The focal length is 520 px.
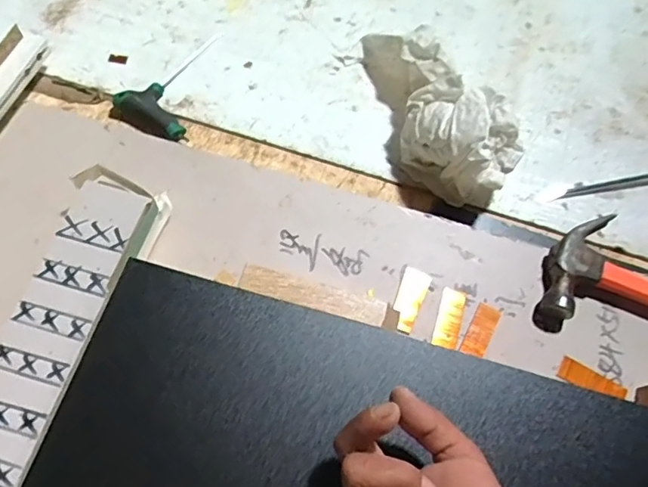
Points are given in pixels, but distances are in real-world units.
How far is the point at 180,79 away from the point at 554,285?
384mm

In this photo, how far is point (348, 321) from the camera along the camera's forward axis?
36.5cm

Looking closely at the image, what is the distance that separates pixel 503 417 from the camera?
0.354 meters

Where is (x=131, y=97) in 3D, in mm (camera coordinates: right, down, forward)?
(-174, -131, 471)

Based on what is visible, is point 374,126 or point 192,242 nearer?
point 192,242

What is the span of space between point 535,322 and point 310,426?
20.0cm

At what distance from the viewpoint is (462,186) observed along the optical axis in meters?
0.455

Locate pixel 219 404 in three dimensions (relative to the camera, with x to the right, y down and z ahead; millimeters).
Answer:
(-71, 109, 354)

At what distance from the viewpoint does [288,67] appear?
1.715ft

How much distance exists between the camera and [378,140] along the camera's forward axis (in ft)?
1.624

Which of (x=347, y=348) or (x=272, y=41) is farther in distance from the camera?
(x=272, y=41)

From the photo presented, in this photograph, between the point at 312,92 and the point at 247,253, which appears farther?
the point at 312,92

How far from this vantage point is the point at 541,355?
1.338ft

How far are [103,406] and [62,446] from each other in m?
0.033

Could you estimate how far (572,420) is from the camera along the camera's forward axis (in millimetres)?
353

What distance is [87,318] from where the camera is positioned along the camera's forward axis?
0.351 metres

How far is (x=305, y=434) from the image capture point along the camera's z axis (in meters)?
0.342

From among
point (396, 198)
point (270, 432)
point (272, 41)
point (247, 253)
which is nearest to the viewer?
point (270, 432)

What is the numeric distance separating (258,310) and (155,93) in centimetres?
25.0

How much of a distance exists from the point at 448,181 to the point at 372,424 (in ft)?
0.830

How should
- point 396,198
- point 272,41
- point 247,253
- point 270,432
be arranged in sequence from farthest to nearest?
point 272,41
point 396,198
point 247,253
point 270,432

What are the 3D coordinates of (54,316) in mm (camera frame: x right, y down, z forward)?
(-180, 49, 350)

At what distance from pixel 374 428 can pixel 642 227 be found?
362 mm
